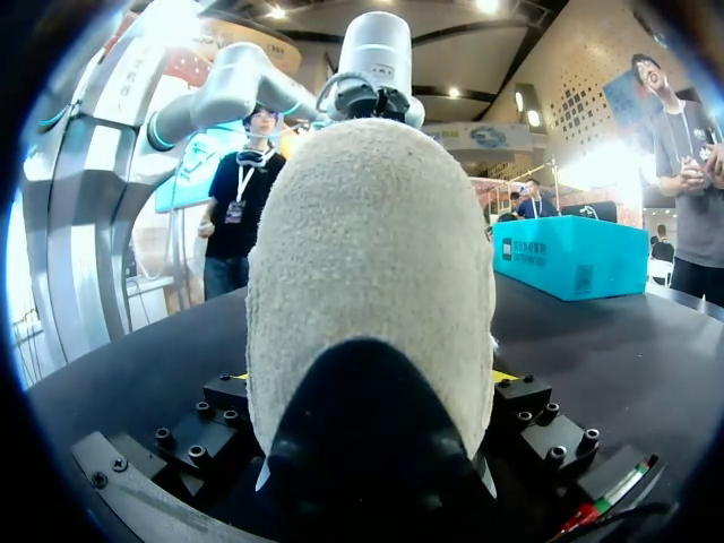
[request] Need to know how much deeper pixel column 497, row 301 is than pixel column 377, row 161. Roughly is fine. Don't use digits.
[reply] twenty-nine centimetres
[request] Need to know how much deeper pixel column 432, row 127 is than pixel column 534, row 343. Roughly is fine. Don't use digits.
[reply] five hundred seventy-one centimetres
[request] Need to know how much deeper pixel column 460, row 128 is than pixel column 182, row 334. Roughly is fine. Don't use digits.
[reply] five hundred twenty-two centimetres
[request] What's the range from the camera to pixel column 554, row 330? Roughly is fine. Don't use digits.
[reply] twenty-one centimetres
[request] I'm wondering how far pixel column 377, row 161 is from pixel column 554, row 330. Roughly is fine. Don't use digits.
[reply] twenty-seven centimetres
